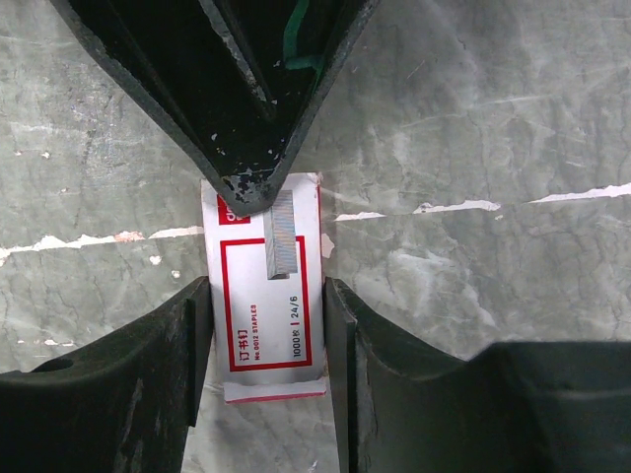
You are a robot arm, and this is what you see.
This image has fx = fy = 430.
The distance between the lens and the red-and-white staple box @ (271, 296) is 14 cm.
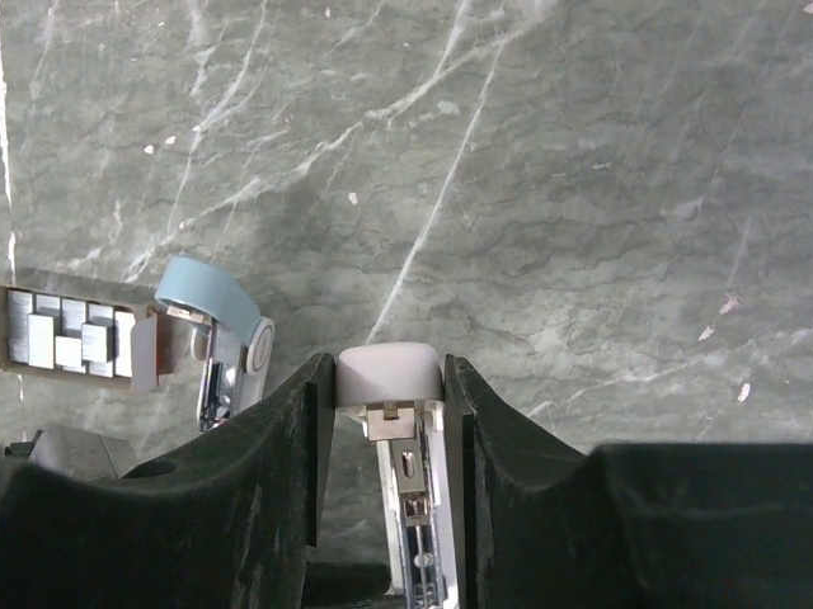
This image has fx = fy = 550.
The distance between the lens and the staple tray @ (66, 336) is 25 cm.
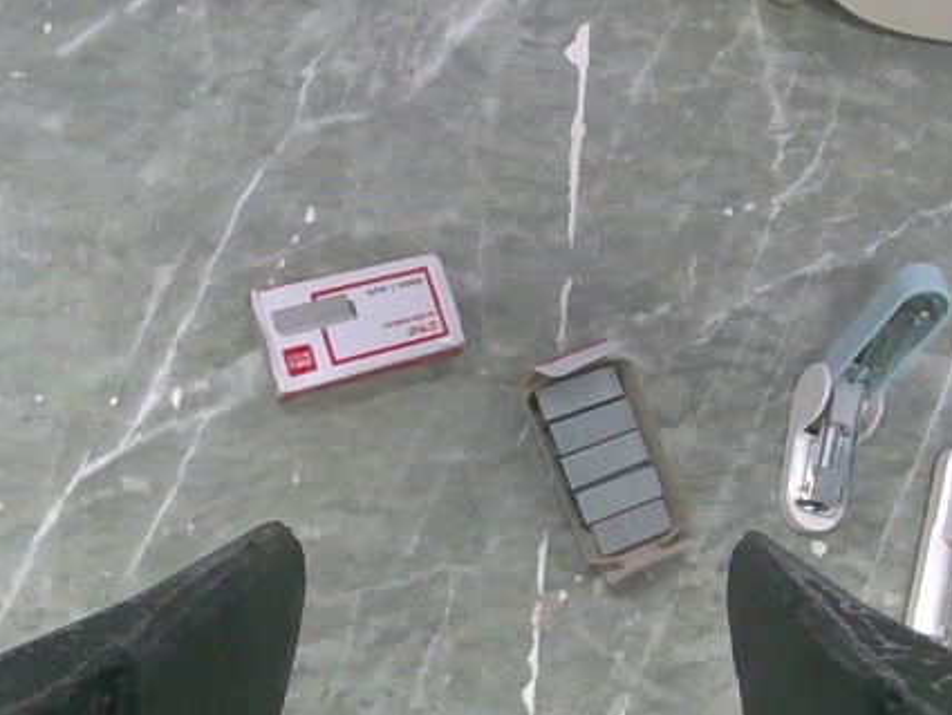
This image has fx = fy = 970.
The distance between the lens and the red-and-white staple box @ (357, 326) is 34 cm.
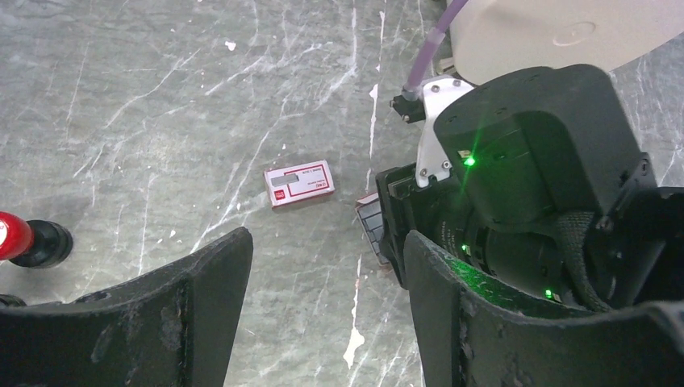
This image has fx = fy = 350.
The distance between the lens and the red-capped black knob @ (25, 239) is 26 cm.
